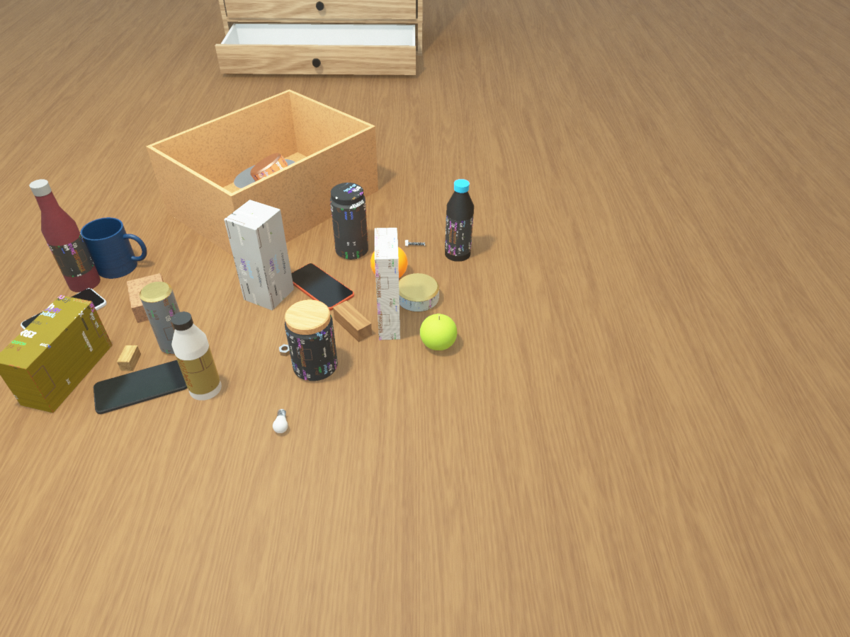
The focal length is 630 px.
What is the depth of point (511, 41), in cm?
232.2
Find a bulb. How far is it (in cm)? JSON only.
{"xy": [280, 422], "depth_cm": 100.1}
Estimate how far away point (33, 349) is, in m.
0.993
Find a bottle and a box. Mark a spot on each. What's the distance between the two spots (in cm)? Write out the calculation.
Bottle: pixel (459, 223), depth ≈ 128.1 cm
Box: pixel (54, 353), depth ≈ 101.5 cm
Gap across the image ≈ 71.5 cm
Depth gap = 128.1 - 101.5 = 26.6 cm
Straight-line distance = √(gap across the image² + depth gap²) = √(71.5² + 26.6²) = 76.3 cm
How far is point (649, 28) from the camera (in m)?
2.441
